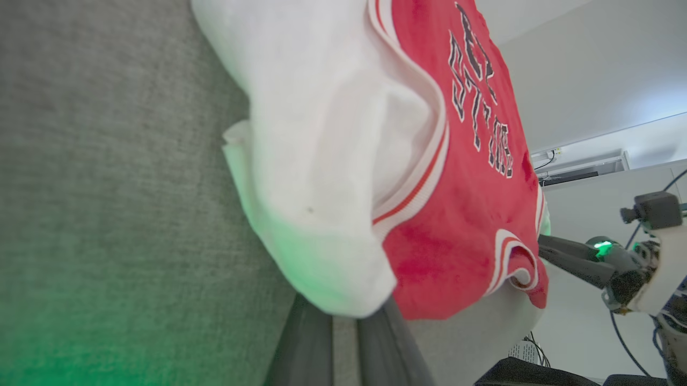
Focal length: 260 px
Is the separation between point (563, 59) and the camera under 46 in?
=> yes
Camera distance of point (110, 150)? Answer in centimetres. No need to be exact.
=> 6 cm
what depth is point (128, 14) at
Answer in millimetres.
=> 63 mm
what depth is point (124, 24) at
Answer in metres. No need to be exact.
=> 0.06 m
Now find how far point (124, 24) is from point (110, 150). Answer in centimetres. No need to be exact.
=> 3 cm
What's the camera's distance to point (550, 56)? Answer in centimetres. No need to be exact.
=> 72 cm
